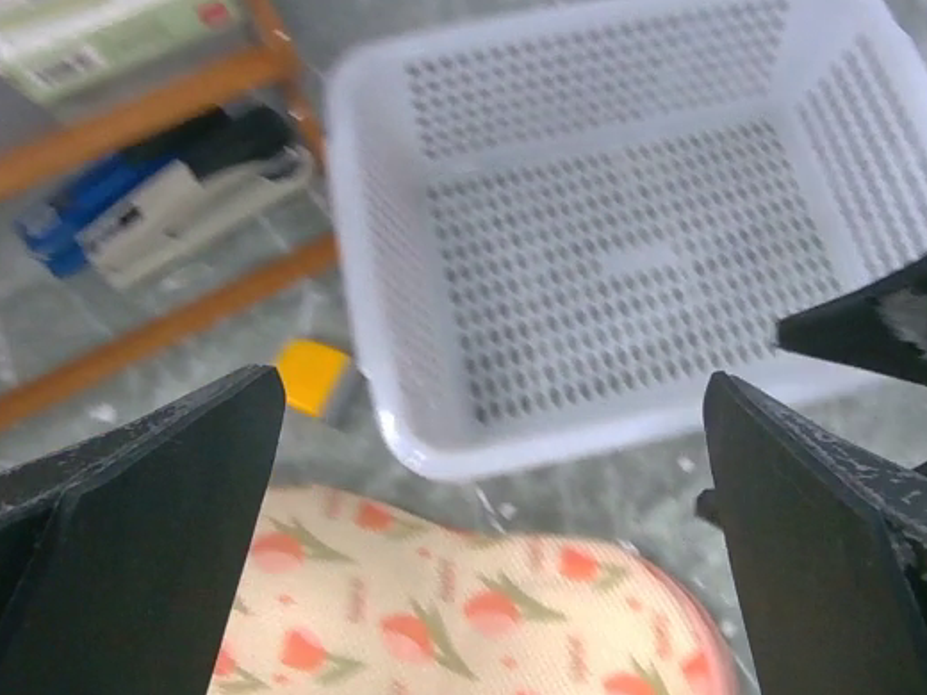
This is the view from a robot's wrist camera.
Input: Turning the image 90 degrees counterclockwise, in which half would the small yellow block at pixel (312, 367) land, top or bottom?
Output: bottom
Input: Moving the basket at pixel (644, 164) the greatest distance sideways to touch a side border, which border, left or right, would it touch?
Output: left
Input: Bucketing x into two bins where bin 0 is the right half, which does the small yellow block at pixel (312, 367) fall in, column 0 or column 1?
Output: column 1
